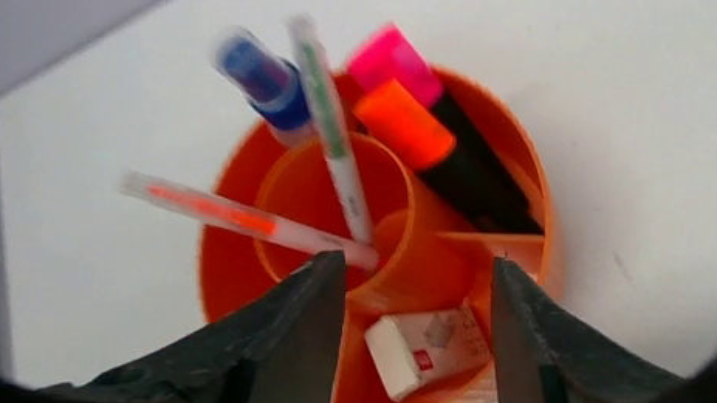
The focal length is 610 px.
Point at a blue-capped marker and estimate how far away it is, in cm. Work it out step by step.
Pixel: (260, 76)
Edges: (226, 35), (312, 131)
Apparent size = √((312 − 226)² + (131 − 35)²) = 129 px
Physical size ≈ 4.7 cm
Depth = focal length × physical size / apparent size = 610 × 4.7 / 129 = 22.2 cm
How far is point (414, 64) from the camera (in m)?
0.242
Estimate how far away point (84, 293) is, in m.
0.391
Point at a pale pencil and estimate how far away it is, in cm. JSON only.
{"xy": [332, 141], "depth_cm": 21.2}
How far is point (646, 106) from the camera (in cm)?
32.1
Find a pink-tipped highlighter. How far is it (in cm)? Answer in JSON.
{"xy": [391, 61], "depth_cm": 23.9}
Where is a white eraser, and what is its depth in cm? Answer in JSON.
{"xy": [425, 351], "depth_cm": 24.1}
